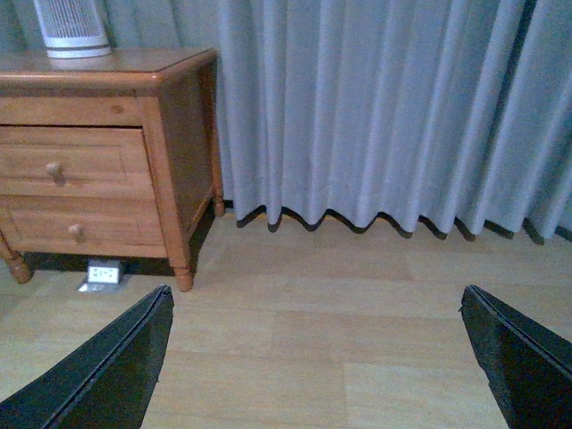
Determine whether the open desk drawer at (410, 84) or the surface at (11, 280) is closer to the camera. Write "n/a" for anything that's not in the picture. n/a
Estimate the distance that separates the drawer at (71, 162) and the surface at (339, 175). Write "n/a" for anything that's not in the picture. 665 mm.
